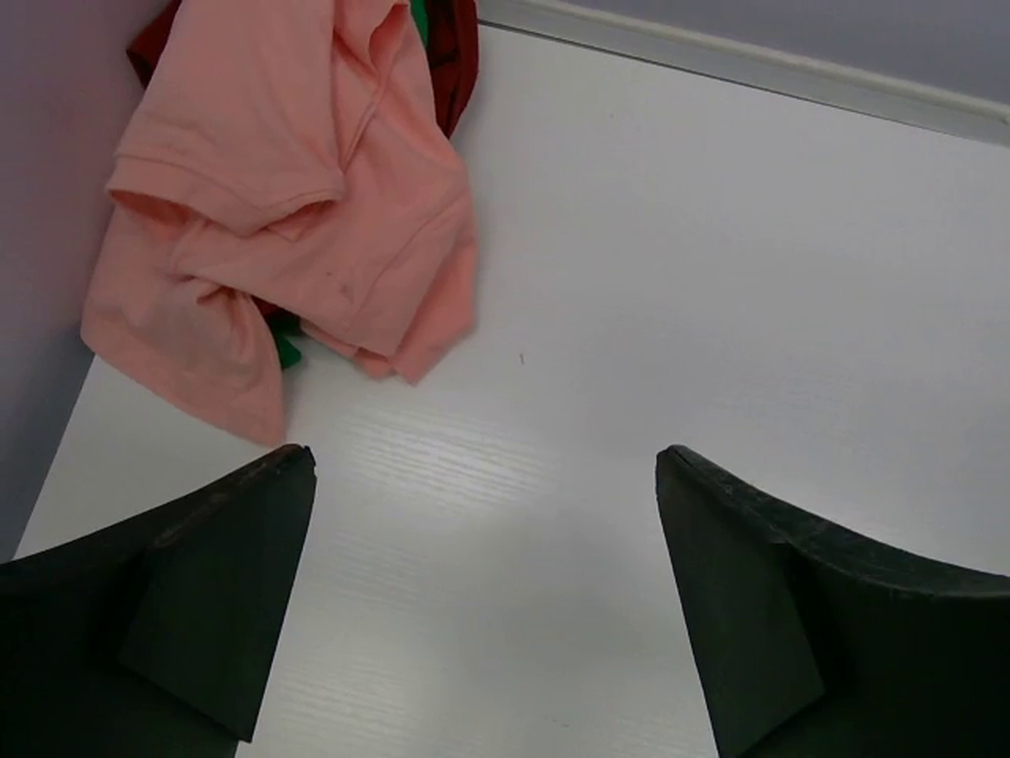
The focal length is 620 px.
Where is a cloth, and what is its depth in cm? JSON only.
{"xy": [246, 201], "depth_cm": 33.8}
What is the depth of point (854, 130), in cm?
44.8
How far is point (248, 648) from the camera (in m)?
0.11
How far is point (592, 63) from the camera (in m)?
0.46
